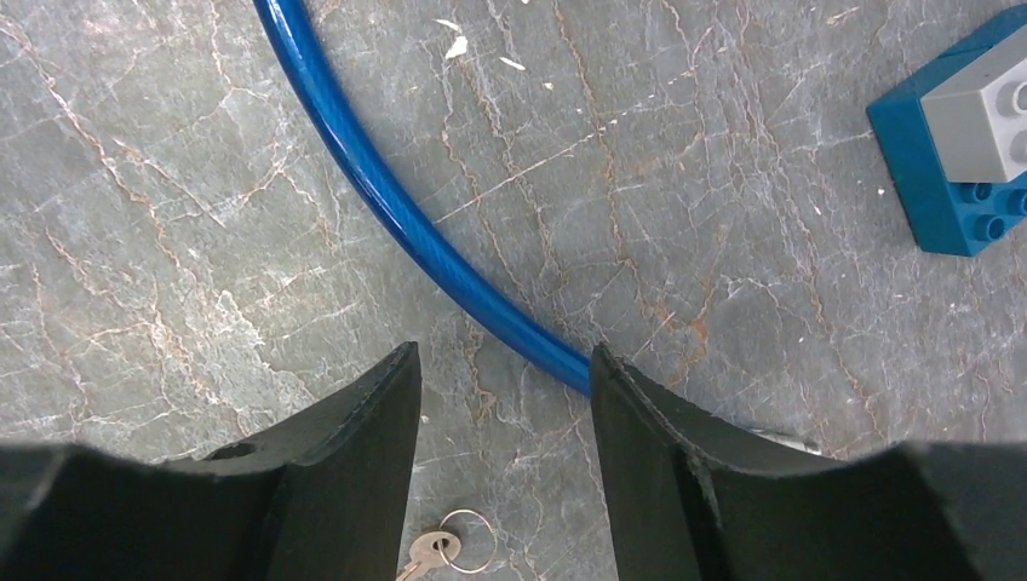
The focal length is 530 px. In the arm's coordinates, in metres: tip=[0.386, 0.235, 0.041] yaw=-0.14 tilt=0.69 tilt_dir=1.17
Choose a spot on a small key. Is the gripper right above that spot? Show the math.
Small key: pixel (436, 539)
Where the gripper would land: (491, 328)
Gap right in the picture ≈ -0.020 m
Gap up in the picture ≈ -0.082 m
Picture right, in the arm's axes = (cos(yaw), sin(yaw)) = (cos(-0.14), sin(-0.14)) = (0.990, -0.140)
Picture up, in the arm's axes = (-sin(yaw), cos(yaw)) = (0.140, 0.990)
Move = gap right × picture right + gap up × picture up = -0.020 × (0.990, -0.140) + (-0.082) × (0.140, 0.990) = (-0.031, -0.078) m
New position = tip + move = (0.386, 0.235) + (-0.031, -0.078) = (0.355, 0.157) m
Distance to move = √((-0.031)² + (-0.078)²) = 0.084 m
Lined up (within 0.02 m)? 0.084 ≥ 0.02, so no
